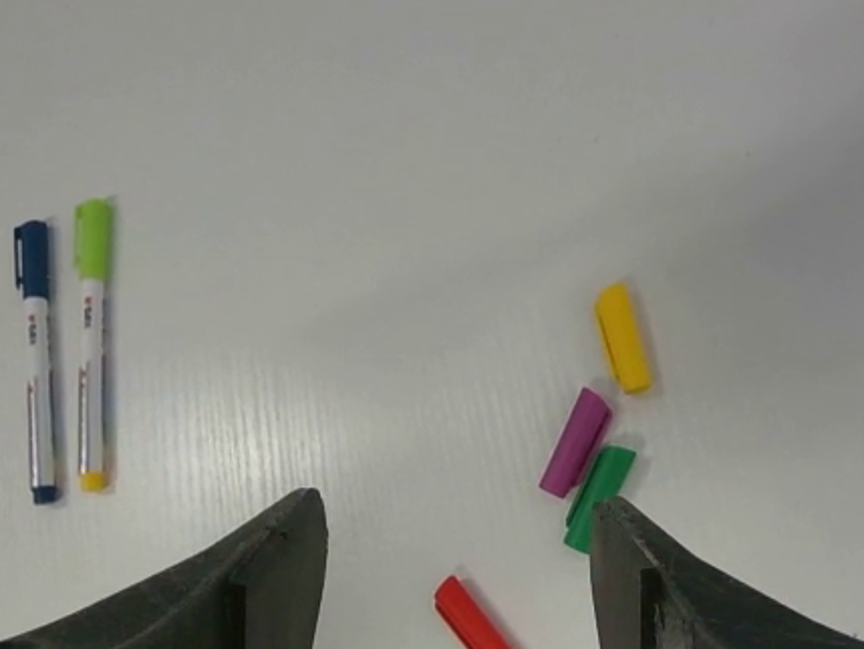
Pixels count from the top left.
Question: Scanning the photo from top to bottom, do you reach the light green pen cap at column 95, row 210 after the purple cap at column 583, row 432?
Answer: no

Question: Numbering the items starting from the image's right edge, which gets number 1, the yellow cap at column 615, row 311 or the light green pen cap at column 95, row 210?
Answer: the yellow cap

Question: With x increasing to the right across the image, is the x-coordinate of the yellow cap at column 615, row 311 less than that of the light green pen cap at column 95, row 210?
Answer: no

